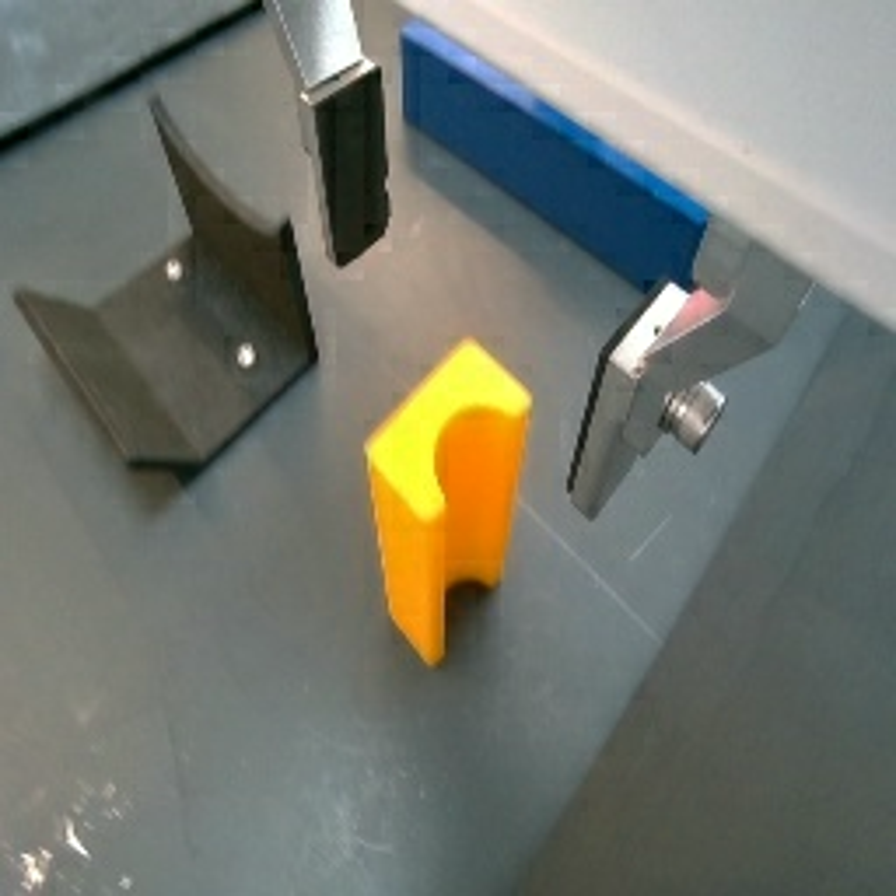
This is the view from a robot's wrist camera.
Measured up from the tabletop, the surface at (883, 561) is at 2.2 in.
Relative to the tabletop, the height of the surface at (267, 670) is 0.0 in.
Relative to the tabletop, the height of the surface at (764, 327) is 6.8 in.
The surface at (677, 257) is 1.1 in above the tabletop.
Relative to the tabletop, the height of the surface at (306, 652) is 0.0 in.
